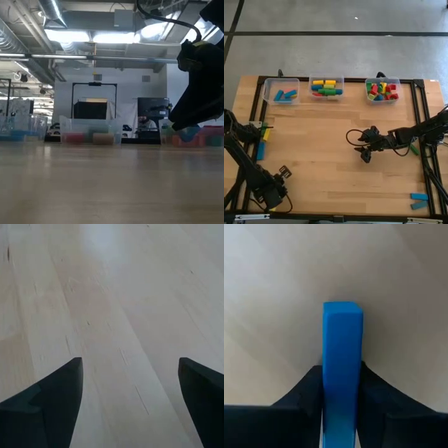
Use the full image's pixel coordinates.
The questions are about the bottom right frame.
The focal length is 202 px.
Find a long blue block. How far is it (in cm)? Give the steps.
Location: (343, 336)
Opposite edges: (322, 374), (359, 374)
Span in pixels = 359 − 322 = 37 px
True span ≈ 1.4 cm
Distance from the camera = focal length × true span ÷ span in pixels = 202 × 1.4 ÷ 37 = 7.6 cm
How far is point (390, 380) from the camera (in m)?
0.110
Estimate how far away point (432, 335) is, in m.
0.101
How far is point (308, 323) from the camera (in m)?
0.105
